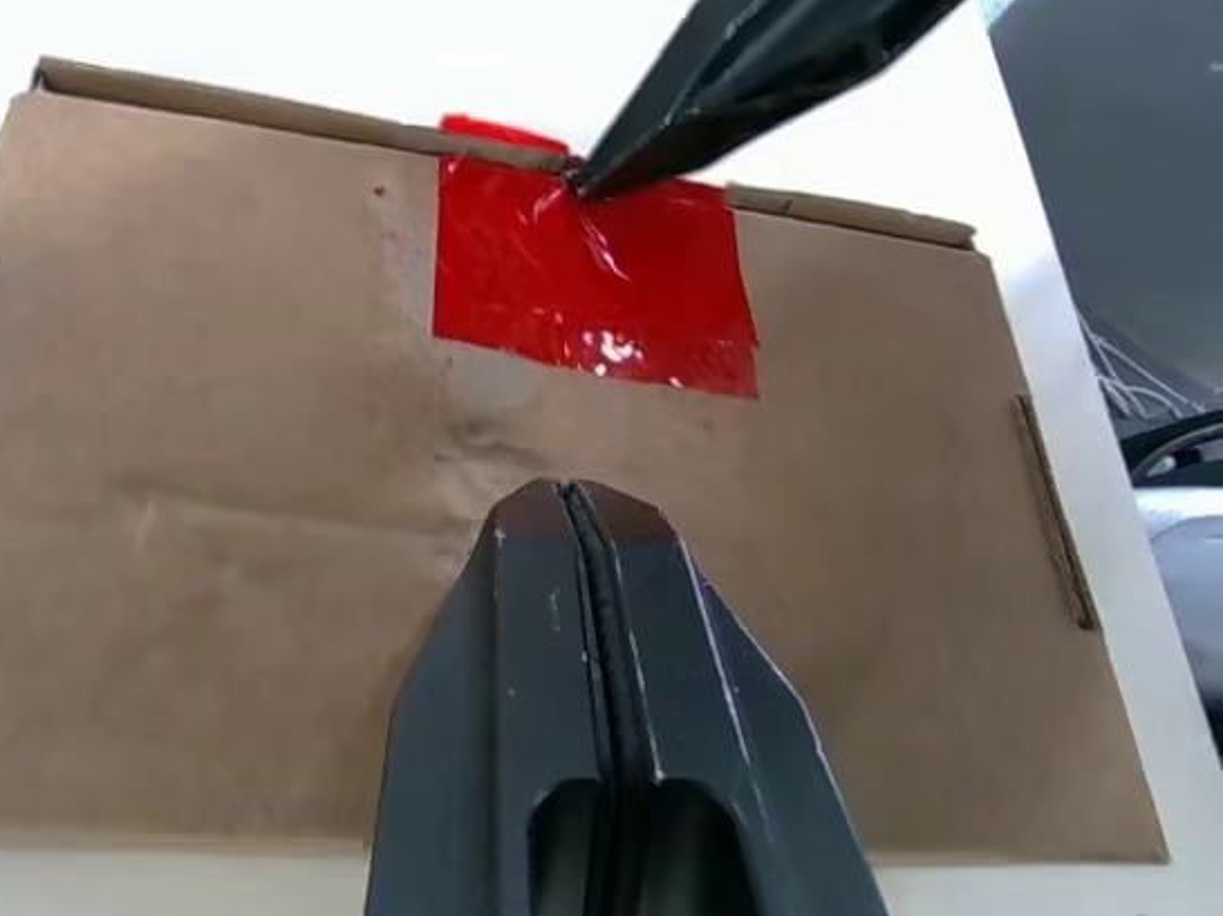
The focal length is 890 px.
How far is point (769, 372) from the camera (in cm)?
12.3
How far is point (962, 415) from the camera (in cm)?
12.7
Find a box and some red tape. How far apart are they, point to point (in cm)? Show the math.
Box: at (184, 471), depth ≈ 9.7 cm
Red tape: at (623, 290), depth ≈ 12.4 cm
Difference in the image plane ≈ 5.7 cm
Depth difference = 12.4 - 9.7 = 2.7 cm
Total distance = √(difference in the image plane² + depth difference²) = √(5.7² + 2.7²) = 6.3 cm
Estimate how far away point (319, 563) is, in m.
0.096
